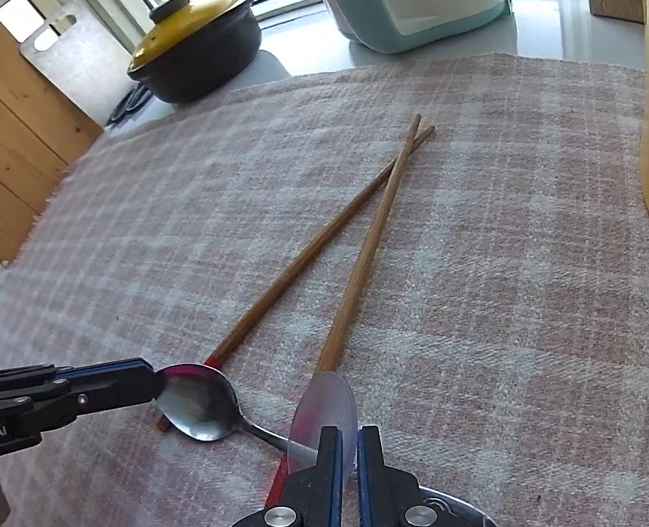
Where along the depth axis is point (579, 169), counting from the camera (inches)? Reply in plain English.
6.5 inches or so.

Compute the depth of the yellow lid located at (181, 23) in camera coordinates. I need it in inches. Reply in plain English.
Roughly 14.1 inches.

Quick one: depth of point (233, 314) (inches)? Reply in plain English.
Approximately 8.0 inches.

